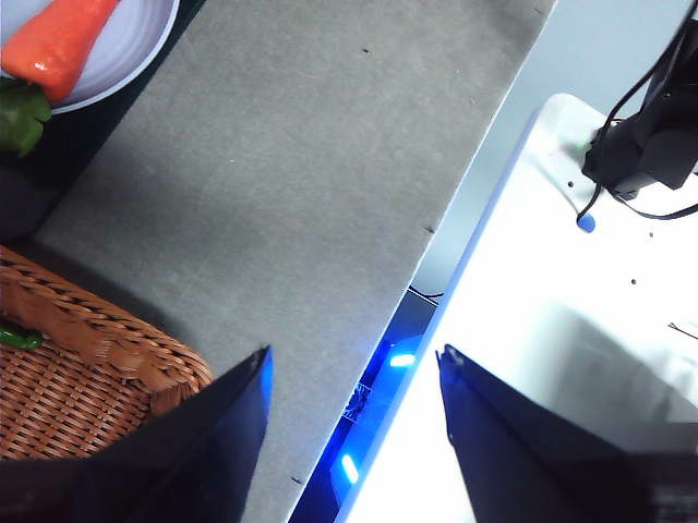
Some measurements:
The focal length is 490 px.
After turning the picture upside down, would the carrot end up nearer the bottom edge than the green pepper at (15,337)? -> yes
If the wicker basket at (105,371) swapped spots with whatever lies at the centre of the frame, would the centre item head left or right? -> left
